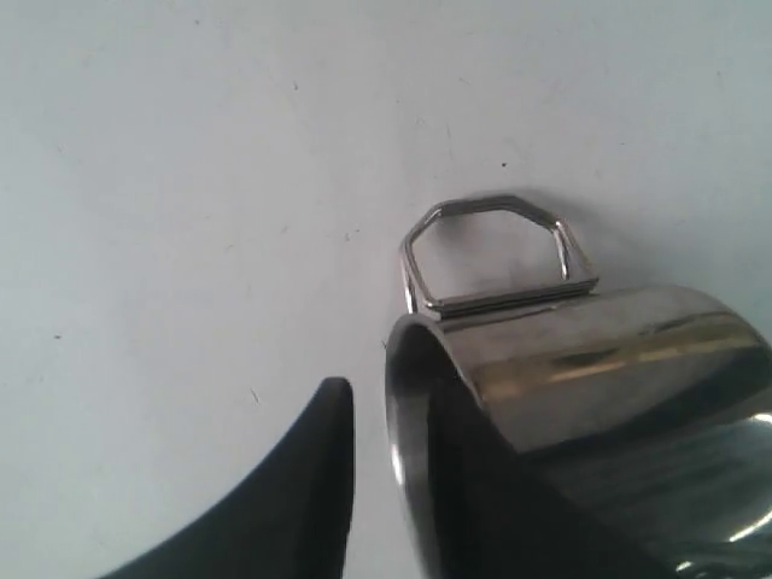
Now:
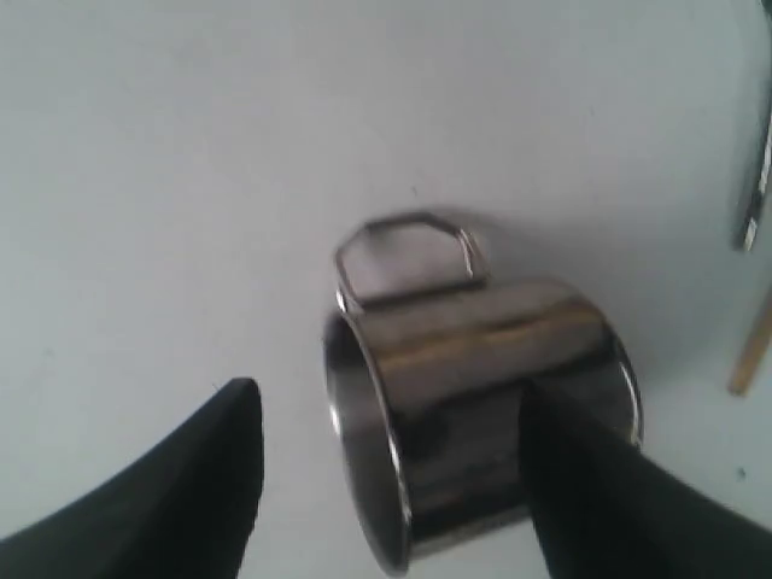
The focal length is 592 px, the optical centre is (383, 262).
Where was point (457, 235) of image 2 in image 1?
[551, 227]
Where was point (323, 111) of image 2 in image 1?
[397, 66]
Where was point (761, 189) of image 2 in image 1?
out of view
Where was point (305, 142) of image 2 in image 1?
[374, 104]
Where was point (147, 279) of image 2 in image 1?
[177, 260]
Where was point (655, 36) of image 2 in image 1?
out of view
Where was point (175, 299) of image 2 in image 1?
[209, 287]
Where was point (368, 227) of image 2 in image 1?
[442, 210]
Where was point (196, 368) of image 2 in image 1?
[230, 372]
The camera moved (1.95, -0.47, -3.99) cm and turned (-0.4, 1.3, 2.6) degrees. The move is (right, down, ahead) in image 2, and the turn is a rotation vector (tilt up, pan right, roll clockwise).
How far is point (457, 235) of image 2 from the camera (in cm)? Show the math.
Match in image 1: (551, 227)
Lens distortion: small
With the camera's turn undone = (551, 227) rotated by (0.4, -1.3, -2.6) degrees = (535, 216)
Disparity in x = 535 - 457 = 78 px
Pixels from centre = 535 - 383 = 152 px
Depth = (focal length * move right - pixels from centre * move ahead) / disparity = (592 * 1.95 - 152 * (-3.99)) / 78 = (1154.4 - (-606.48)) / 78 = 1760.88 / 78 = 22.6 cm
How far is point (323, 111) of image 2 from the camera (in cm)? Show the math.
Match in image 1: (397, 66)
Lens distortion: small
With the camera's turn undone = (397, 66) rotated by (0.4, -1.3, -2.6) degrees = (375, 61)
Disparity in x = 375 - 323 = 52 px
Pixels from centre = 375 - 383 = -8 px
Depth = (focal length * move right - pixels from centre * move ahead) / disparity = (592 * 1.95 - (-8) * (-3.99)) / 52 = (1154.4 - 31.92) / 52 = 1122.48 / 52 = 21.6 cm
